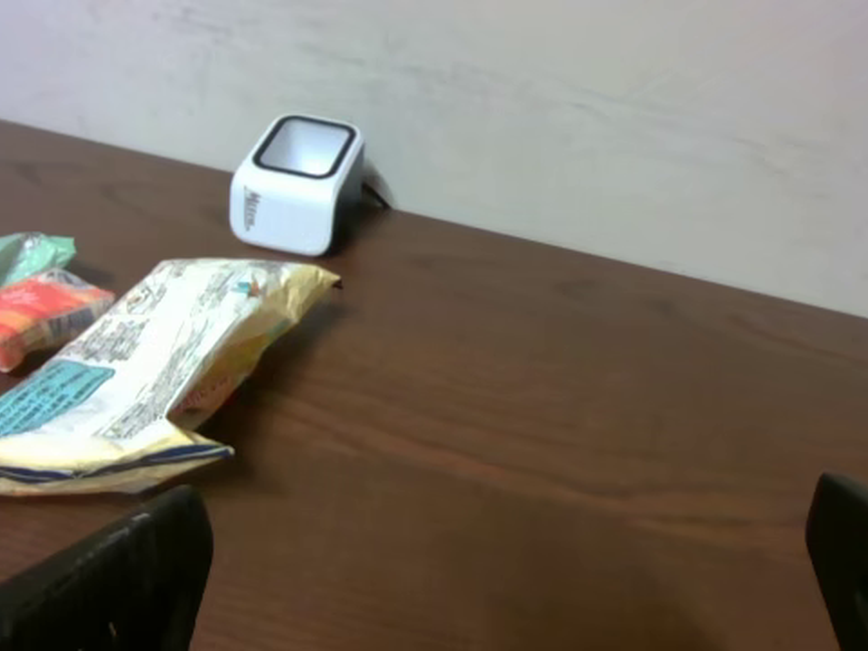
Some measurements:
Direction check: does moving the small white scanner to the small orange packet mean going left or right in the image? Answer: left
The small white scanner is fixed in place. Closer to the camera or farther from it: which way does the small orange packet have to go to reach it? Answer: farther
For moving the small white scanner to the small orange packet, state the direction in the image: up or down. Answer: down
